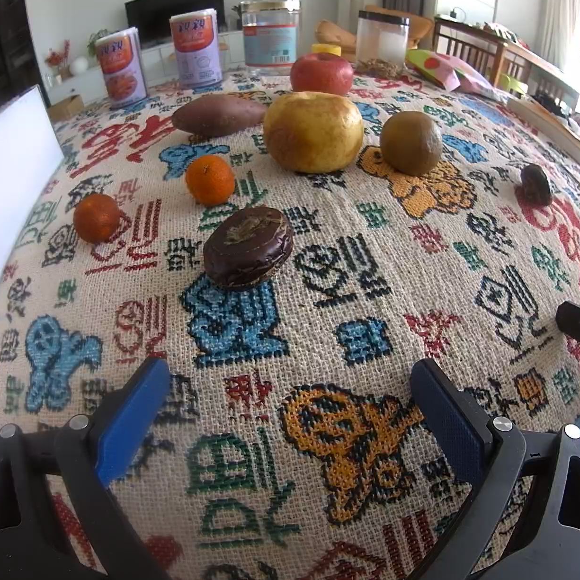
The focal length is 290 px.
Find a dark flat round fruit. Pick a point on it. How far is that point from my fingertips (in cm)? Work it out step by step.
Where the fingertips would meet: pixel (286, 354), depth ≈ 13.1 cm
Dark flat round fruit: pixel (248, 247), depth ≈ 11.7 cm
Ahead = object depth - fingertip depth = 11.7 - 13.1 = -1.4 cm
Right of the fingertips ≈ -1.5 cm
Down from the fingertips ≈ -4.7 cm
Distance = √(ahead² + right² + down²) = √((-1.4)² + (-1.5)² + (-4.7)²) = 5.1 cm
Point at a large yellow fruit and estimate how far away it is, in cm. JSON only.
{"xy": [313, 131], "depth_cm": 15.4}
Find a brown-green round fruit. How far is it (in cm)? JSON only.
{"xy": [411, 143], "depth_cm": 16.9}
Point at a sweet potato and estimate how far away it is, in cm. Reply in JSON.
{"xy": [217, 115], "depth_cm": 20.5}
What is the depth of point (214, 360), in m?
0.11
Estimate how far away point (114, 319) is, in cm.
12.4
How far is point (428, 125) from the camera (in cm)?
16.4
